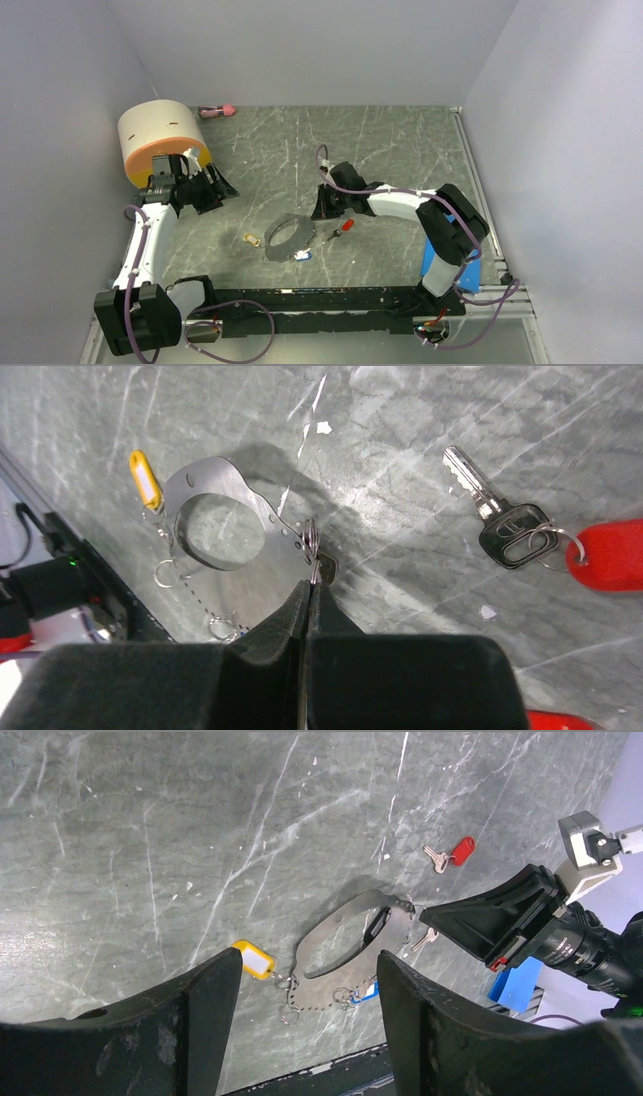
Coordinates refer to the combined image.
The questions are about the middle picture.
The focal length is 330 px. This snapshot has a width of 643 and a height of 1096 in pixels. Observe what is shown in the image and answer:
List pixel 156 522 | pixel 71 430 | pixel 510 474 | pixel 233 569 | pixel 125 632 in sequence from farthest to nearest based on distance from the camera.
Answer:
pixel 125 632, pixel 71 430, pixel 156 522, pixel 233 569, pixel 510 474

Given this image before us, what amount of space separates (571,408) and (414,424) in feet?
0.171

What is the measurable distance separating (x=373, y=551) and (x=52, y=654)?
0.140 metres

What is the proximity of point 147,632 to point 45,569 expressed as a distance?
13.2 cm

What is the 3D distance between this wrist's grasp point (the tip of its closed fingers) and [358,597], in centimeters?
3.6

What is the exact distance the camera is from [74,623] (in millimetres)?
483

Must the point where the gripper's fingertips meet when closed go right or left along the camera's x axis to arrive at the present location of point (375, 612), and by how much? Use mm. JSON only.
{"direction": "right", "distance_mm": 31}

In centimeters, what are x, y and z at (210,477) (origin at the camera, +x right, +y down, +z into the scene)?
(-7.0, -4.2, 19.7)

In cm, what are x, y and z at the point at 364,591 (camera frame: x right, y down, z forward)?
(1.9, 2.4, 17.3)

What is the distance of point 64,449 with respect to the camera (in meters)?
0.346

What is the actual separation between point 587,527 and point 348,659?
11.4 cm

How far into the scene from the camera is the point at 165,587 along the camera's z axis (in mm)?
302

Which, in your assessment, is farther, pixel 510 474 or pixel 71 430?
pixel 71 430

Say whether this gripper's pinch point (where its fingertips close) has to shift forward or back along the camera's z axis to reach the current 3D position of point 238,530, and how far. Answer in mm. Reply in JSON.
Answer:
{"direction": "forward", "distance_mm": 68}

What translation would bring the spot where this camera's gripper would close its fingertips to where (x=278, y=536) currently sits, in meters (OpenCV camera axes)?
(-0.022, -0.024, 0.036)

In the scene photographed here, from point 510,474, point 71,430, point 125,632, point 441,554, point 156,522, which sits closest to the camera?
point 510,474

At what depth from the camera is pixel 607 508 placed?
4.20 inches

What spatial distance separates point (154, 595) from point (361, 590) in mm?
238

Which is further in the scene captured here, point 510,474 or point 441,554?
point 441,554

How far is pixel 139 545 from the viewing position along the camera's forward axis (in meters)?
0.308

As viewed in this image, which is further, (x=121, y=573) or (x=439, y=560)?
(x=121, y=573)

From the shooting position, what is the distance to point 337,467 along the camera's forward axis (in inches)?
6.33

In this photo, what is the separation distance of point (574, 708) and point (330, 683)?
0.149m

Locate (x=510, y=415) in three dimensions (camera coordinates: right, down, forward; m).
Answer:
(0.064, -0.046, 0.115)

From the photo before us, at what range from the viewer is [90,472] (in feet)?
1.065

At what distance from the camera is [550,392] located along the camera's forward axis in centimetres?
10.7

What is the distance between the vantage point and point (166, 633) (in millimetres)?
330
